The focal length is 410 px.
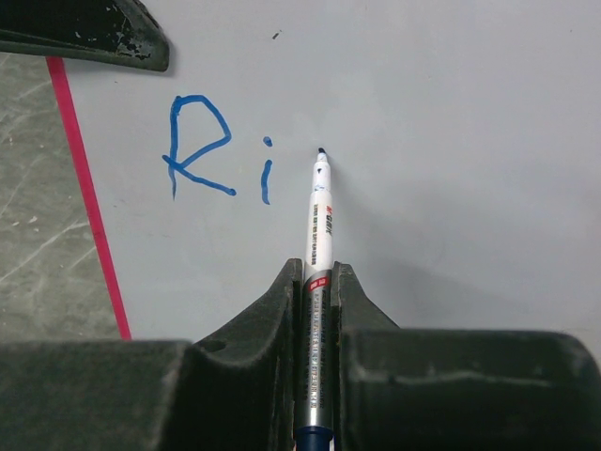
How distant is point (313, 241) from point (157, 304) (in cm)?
14.4

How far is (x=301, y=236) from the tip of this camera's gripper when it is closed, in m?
0.079

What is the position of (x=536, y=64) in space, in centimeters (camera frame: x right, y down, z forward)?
(10.8, -7.4, 17.5)

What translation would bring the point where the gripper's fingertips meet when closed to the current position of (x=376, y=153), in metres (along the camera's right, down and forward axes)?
(0.029, -0.054, 0.050)

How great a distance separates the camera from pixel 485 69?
0.577ft

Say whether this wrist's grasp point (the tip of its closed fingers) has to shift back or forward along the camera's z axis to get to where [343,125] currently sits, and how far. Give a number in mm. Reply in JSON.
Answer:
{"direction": "forward", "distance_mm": 41}

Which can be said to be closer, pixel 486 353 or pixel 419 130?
pixel 486 353

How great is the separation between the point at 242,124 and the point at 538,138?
0.485 feet

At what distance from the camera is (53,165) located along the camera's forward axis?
38.9cm

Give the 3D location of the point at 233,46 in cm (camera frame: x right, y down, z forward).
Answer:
(-2.7, -7.4, 17.0)

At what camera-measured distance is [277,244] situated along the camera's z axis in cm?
23.0

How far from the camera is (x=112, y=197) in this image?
210 millimetres

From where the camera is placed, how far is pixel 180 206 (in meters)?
0.214

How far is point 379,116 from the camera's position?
18.9cm

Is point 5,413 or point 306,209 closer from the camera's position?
point 5,413

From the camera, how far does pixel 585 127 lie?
0.193 m

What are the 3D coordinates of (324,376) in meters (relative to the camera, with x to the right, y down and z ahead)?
(0.006, 0.039, 0.104)

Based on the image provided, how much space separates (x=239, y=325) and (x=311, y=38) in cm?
12.6

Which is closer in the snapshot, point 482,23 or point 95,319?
point 482,23

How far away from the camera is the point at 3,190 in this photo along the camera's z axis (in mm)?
378

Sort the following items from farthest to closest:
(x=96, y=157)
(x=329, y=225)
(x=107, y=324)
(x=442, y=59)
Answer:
1. (x=107, y=324)
2. (x=96, y=157)
3. (x=442, y=59)
4. (x=329, y=225)

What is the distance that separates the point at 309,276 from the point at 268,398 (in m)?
0.067

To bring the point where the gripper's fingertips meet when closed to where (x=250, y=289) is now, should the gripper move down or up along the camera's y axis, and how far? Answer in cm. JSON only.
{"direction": "down", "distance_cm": 2.0}

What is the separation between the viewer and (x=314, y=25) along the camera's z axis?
166 millimetres

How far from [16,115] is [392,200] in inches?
14.86

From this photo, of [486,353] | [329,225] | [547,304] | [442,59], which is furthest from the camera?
[547,304]

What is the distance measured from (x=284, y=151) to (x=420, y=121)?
0.219 ft
